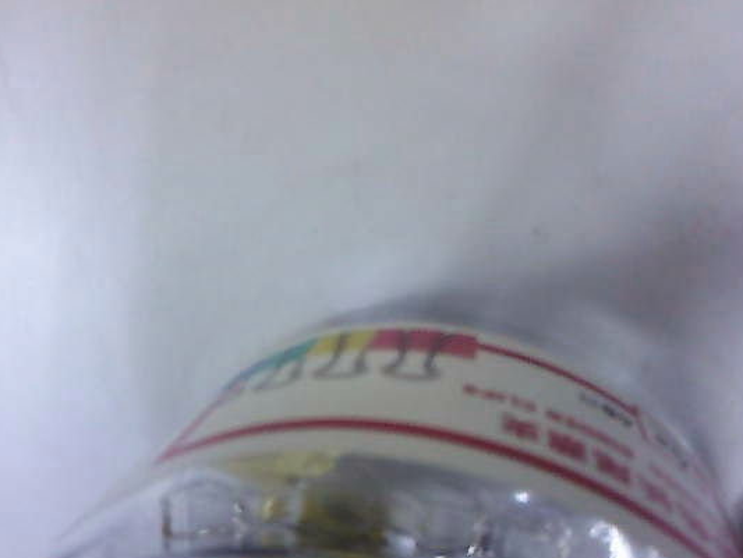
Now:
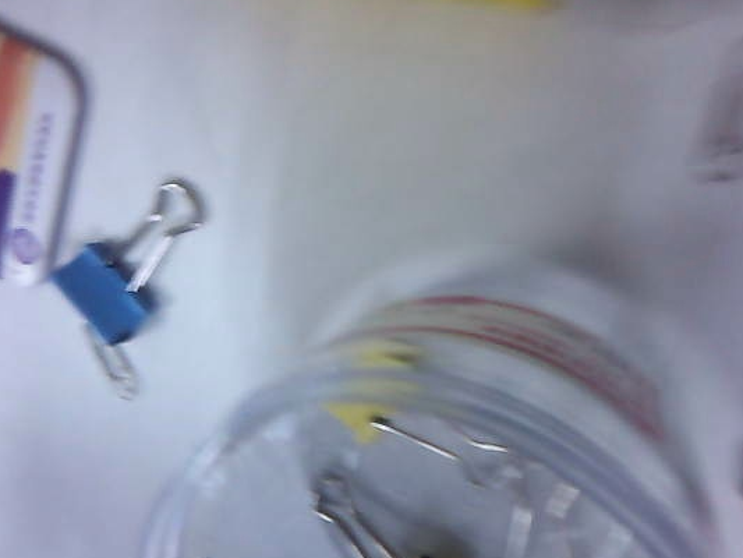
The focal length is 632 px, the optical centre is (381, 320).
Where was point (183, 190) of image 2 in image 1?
out of view
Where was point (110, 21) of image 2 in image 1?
out of view
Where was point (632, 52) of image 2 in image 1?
out of view
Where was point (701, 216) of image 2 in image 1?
[736, 179]
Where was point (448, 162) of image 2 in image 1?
[363, 65]
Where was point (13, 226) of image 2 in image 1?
out of view
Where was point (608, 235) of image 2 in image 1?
[597, 197]
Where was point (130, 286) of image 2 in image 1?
out of view
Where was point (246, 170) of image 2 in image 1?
[39, 54]
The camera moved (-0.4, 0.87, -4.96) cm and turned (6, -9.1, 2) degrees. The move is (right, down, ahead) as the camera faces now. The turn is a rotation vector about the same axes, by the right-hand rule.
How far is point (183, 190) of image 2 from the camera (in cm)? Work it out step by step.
In image 1: out of view, so can't triangulate
Estimated depth ~ 16.9 cm
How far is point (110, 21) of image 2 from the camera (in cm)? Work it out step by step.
In image 1: out of view, so can't triangulate
Estimated depth ~ 16.4 cm
